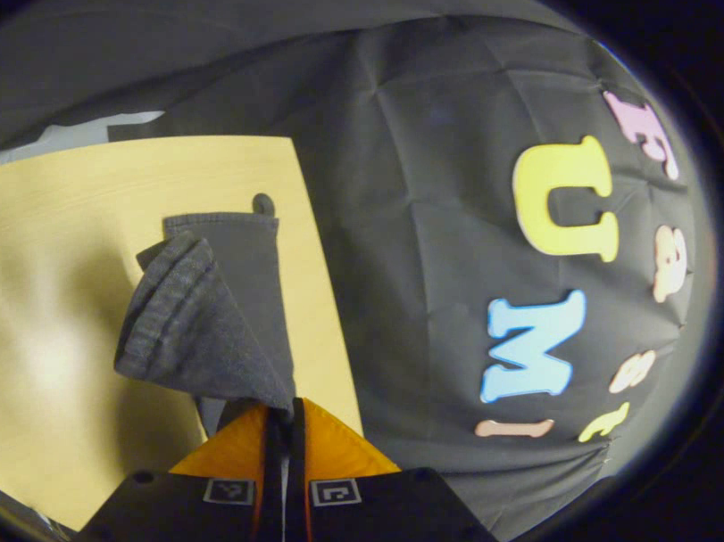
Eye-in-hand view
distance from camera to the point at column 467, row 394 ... 0.847m
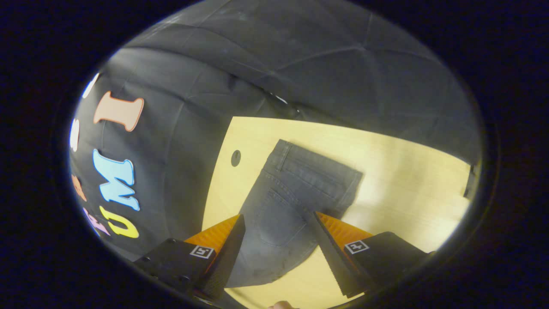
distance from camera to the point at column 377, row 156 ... 0.153m
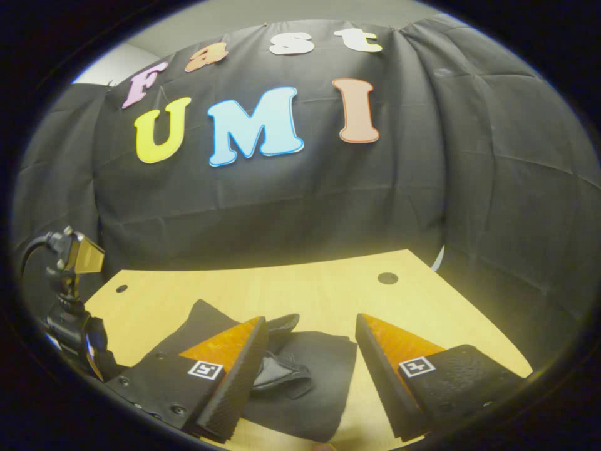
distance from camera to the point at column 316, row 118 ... 0.601m
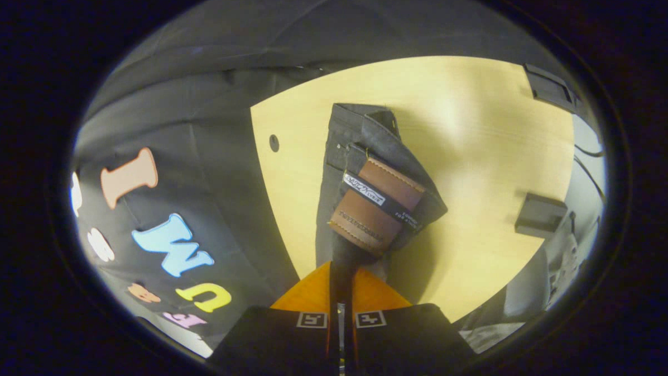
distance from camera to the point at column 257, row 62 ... 0.421m
